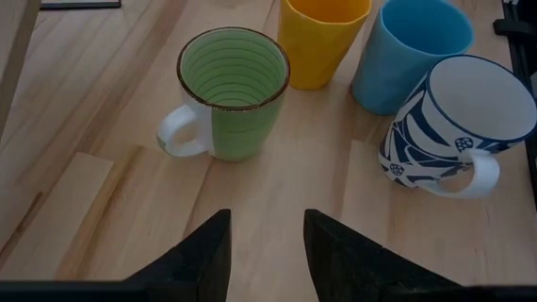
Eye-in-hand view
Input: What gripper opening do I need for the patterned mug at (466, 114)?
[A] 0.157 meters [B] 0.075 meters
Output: B
